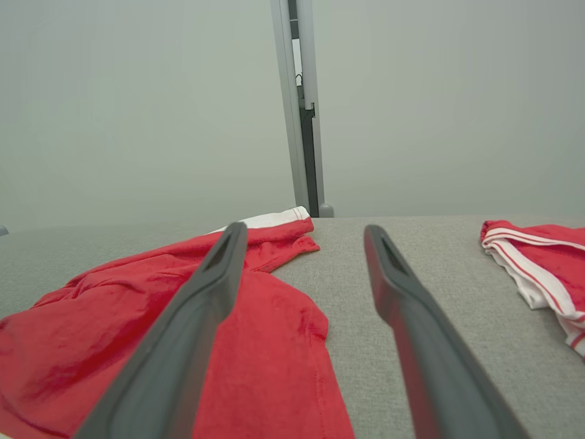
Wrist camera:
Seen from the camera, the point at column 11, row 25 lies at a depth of 76.3 cm.
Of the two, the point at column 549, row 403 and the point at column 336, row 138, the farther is the point at column 336, row 138.
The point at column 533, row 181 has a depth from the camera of 70.9 cm.
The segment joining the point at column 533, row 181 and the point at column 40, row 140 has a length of 135.1 cm.
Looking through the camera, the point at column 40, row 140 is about 88.2 cm away.
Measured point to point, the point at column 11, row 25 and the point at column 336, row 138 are 85.7 cm apart.
